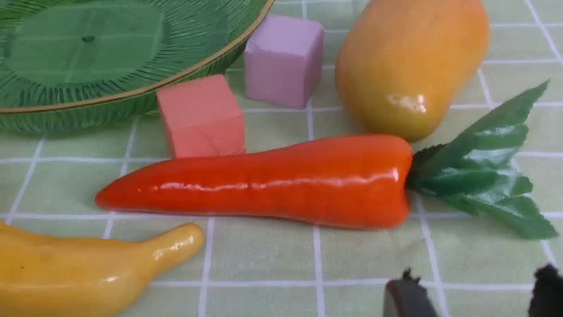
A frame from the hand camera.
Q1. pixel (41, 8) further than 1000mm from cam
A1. Nope

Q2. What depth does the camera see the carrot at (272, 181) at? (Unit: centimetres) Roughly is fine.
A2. 27cm

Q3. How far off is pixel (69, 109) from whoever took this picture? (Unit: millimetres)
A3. 294mm

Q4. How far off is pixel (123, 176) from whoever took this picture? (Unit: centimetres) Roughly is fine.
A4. 31cm

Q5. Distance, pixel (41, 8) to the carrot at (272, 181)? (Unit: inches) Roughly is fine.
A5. 10in

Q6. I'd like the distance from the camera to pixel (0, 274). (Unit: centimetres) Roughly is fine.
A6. 23cm

